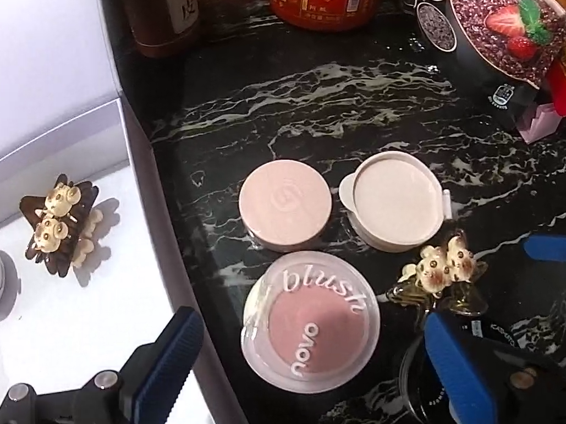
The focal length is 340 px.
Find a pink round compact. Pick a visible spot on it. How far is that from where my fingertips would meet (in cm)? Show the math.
Where the fingertips would meet: pixel (315, 305), depth ≈ 13.1 cm
Pink round compact: pixel (285, 202), depth ≈ 18.2 cm
Forward = object depth - fingertip depth = 18.2 - 13.1 = 5.1 cm
Right of the fingertips ≈ -1.7 cm
Down from the fingertips ≈ -4.3 cm
Total distance = sqrt(forward^2 + right^2 + down^2) = sqrt(5.1^2 + (-1.7)^2 + (-4.3)^2) = 6.9 cm
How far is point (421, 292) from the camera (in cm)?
16.3
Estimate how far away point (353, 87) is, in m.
0.244
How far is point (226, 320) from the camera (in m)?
0.176
